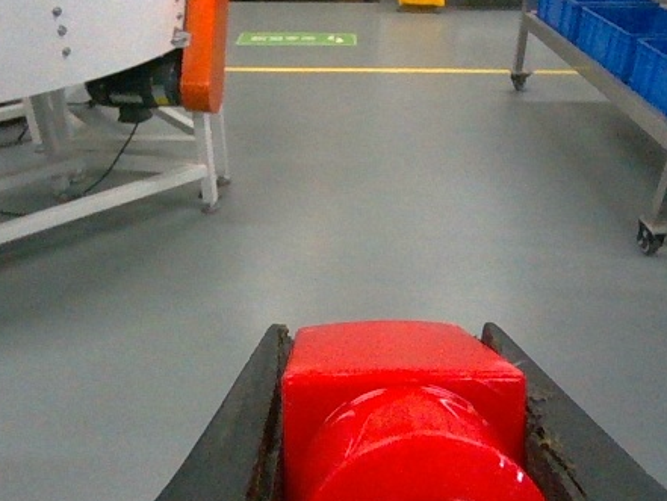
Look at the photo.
Which of these is closer to the viewer: the point at <189, 40> or the point at <536, 426>?
point at <536, 426>

What depth would a depth sensor at the camera report for the point at <421, 453> (centimeters)?
7

Which of the two, the red block at <407, 441> or the point at <76, 68>, is further from the camera?
point at <76, 68>

which of the point at <197, 495> and the point at <91, 70> does the camera see from farther away
point at <91, 70>

Please report the distance between the lens and the point at <516, 445>. (in centimeters)
8

